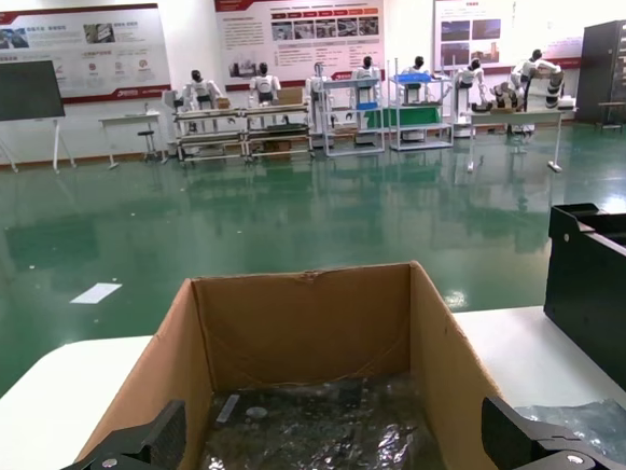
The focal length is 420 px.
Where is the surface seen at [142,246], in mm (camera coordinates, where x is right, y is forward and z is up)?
(-1460, 3642, -97)

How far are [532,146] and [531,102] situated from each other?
1.76 m

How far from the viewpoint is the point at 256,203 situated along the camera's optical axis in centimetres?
458.7

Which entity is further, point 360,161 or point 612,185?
point 360,161

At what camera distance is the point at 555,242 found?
0.56m

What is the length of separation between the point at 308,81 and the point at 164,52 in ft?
7.67

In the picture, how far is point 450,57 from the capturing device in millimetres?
6983

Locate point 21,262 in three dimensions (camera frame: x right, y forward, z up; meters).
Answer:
(-2.393, 3.468, -0.225)

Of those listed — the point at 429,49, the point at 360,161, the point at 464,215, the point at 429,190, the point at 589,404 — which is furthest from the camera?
the point at 429,49

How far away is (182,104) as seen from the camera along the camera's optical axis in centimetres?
682.6

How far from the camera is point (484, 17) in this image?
6813 mm

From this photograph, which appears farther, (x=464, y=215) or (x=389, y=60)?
(x=389, y=60)

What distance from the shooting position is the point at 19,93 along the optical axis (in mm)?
6052

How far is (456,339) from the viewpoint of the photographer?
12.57 inches

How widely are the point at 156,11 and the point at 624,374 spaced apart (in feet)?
24.80

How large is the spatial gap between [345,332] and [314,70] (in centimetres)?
730.7

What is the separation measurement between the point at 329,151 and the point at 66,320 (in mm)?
4696

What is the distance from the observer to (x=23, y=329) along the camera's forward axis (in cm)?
251.1

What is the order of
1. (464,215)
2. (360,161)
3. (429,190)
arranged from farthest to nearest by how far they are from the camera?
(360,161) > (429,190) > (464,215)

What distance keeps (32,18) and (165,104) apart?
2.20 meters

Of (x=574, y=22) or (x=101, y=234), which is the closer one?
(x=101, y=234)

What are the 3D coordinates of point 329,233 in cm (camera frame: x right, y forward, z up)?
(13.9, 361.4, 1.4)

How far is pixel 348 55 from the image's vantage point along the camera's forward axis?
7.12 meters
